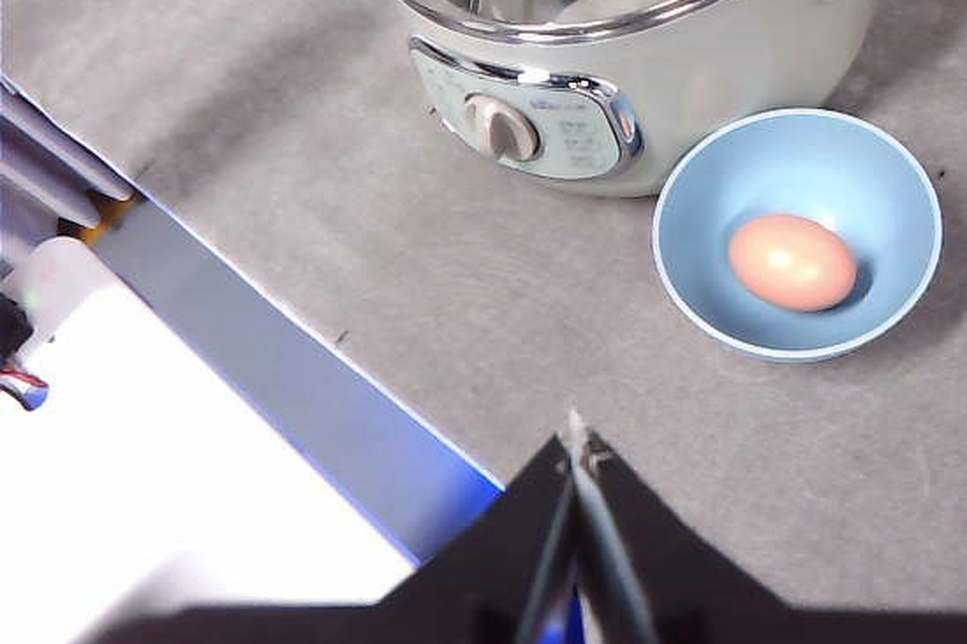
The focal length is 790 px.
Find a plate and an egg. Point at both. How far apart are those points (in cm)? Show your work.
Plate: at (881, 203), depth ≈ 36.7 cm
Egg: at (793, 259), depth ≈ 35.5 cm
Offset in the image plane ≈ 5.1 cm
Depth offset = 36.7 − 35.5 = 1.2 cm
Distance = √(offset in the image plane² + depth offset²) = √(5.1² + 1.2²) = 5.2 cm
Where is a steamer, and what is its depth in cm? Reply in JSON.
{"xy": [705, 55], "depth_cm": 33.0}
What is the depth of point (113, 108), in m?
0.583
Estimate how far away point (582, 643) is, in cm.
13.5
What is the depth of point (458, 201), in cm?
47.0
